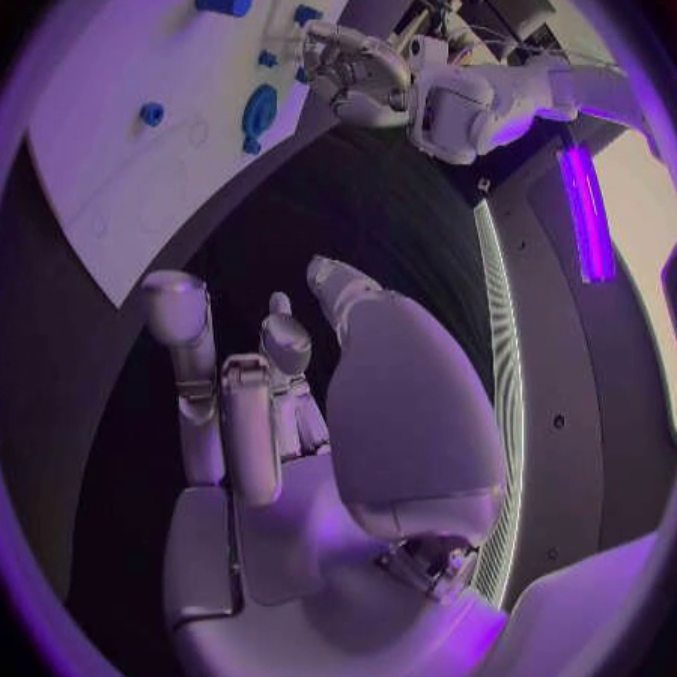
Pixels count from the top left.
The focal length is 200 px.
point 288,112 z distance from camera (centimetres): 25
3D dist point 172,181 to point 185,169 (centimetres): 2
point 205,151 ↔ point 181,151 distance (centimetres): 4
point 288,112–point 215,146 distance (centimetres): 17
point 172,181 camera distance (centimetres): 14
